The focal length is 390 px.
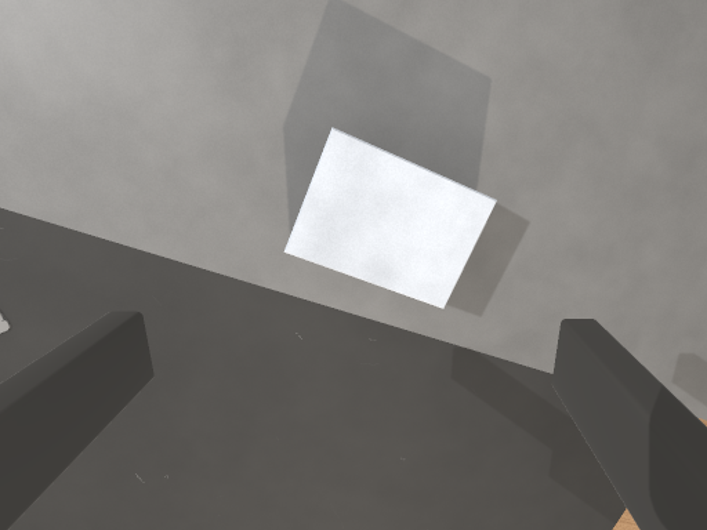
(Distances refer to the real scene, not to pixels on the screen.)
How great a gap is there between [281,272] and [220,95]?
0.091 metres

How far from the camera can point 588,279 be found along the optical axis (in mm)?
223

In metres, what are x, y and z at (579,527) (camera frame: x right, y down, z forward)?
(0.170, 0.197, 0.293)

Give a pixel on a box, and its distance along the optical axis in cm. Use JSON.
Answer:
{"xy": [388, 221], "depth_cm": 17.6}

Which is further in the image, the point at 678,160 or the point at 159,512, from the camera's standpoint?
the point at 159,512

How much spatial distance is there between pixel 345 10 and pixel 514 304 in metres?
0.181

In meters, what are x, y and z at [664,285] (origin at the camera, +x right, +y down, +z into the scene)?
(0.194, 0.012, 0.228)

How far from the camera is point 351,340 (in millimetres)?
229

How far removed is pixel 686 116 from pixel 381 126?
0.170 metres

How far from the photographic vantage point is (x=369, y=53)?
177 mm

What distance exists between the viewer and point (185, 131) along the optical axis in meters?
0.185

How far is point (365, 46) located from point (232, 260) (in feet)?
0.411

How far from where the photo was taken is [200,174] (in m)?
0.192

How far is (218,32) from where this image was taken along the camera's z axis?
17.2 centimetres

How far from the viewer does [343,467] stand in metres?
0.259

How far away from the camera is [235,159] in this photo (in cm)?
19.1
